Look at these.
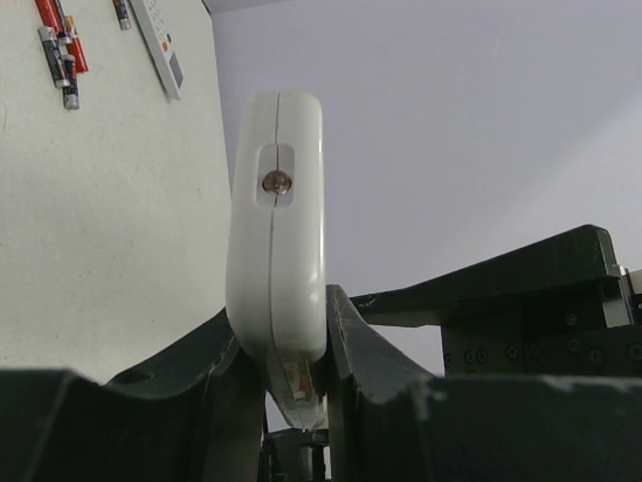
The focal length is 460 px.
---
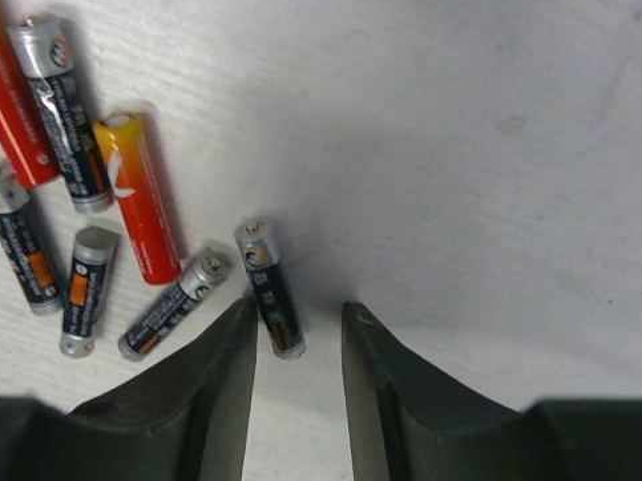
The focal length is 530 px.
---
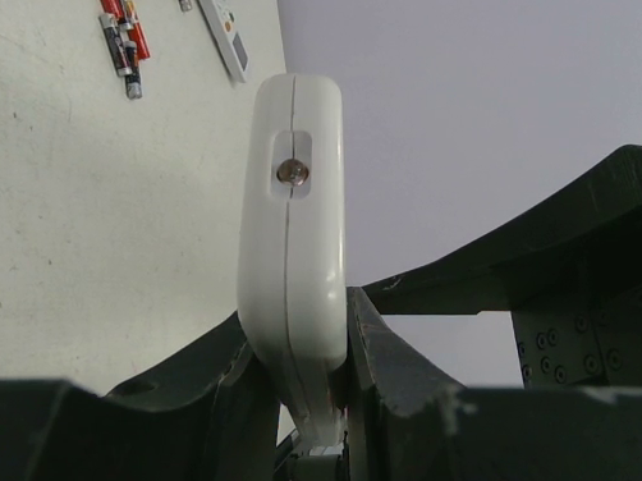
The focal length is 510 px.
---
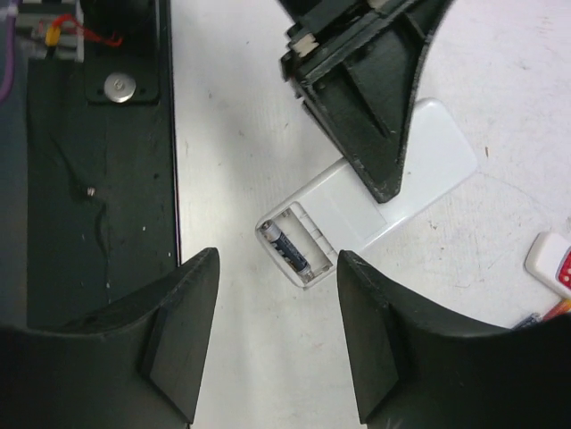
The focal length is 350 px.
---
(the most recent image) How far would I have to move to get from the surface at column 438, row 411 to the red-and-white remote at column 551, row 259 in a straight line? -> approx 41.1 centimetres
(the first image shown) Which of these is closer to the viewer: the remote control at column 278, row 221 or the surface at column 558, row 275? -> That would be the remote control at column 278, row 221.
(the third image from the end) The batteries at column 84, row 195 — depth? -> The camera is 11.8 centimetres from the batteries at column 84, row 195.
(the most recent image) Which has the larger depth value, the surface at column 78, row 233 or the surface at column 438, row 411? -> I'd go with the surface at column 78, row 233.
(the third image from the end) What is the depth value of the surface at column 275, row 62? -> I'd estimate 11.0 centimetres.
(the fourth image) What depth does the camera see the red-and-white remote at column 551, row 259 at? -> Estimated at 37.6 centimetres.
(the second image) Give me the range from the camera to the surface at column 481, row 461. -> That's 4.3 centimetres.
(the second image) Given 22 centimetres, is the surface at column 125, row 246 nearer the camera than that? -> Yes
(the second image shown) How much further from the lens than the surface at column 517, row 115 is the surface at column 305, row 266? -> Around 2.5 centimetres, I think.
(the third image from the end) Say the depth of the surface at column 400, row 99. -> 11.4 centimetres from the camera.
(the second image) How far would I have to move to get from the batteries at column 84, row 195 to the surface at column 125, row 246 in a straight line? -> Roughly 2.2 centimetres in a straight line.
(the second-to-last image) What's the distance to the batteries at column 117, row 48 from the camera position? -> The depth is 35.9 centimetres.
